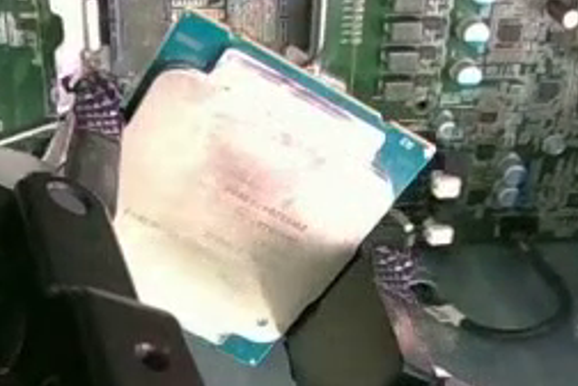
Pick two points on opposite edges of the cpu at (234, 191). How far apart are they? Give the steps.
Physical size ≈ 4.3 cm
Opposite edges: (125, 124), (348, 261)
Apparent size = sqrt((348 - 125)^2 + (261 - 124)^2) = 262 px
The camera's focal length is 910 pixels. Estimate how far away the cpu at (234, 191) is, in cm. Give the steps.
Depth = focal length * physical size / apparent size = 910 * 4.3 / 262 = 14.9 cm
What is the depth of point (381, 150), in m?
0.14
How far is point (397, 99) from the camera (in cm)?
31.7
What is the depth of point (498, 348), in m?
0.30
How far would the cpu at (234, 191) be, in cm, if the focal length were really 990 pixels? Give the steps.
Depth = focal length * physical size / apparent size = 990 * 4.3 / 262 = 16.2 cm
